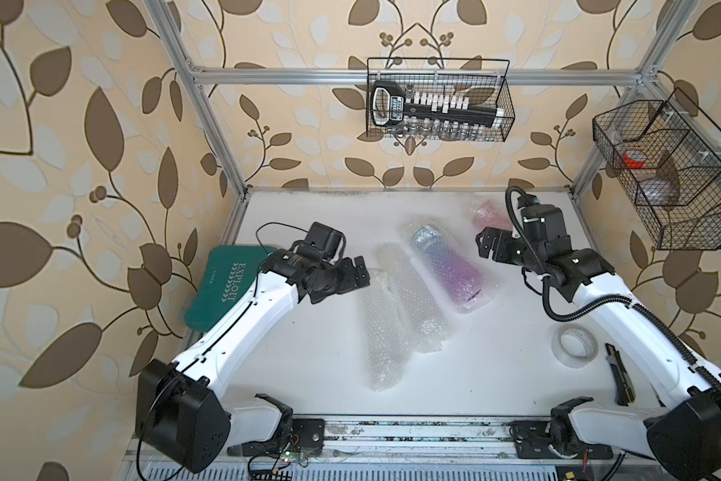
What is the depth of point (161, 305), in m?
0.85
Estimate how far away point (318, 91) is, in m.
0.99
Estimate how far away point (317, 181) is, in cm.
125.3
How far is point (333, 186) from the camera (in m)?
1.27
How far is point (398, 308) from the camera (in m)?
0.88
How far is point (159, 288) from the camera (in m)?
0.85
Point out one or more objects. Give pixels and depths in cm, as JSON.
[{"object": "black socket set holder", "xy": [391, 106], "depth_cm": 86.1}]
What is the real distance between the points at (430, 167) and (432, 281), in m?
0.42
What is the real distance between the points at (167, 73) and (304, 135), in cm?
37.8
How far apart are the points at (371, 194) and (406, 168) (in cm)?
15.0
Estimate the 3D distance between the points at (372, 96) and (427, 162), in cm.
38.8
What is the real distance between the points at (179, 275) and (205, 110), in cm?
46.6
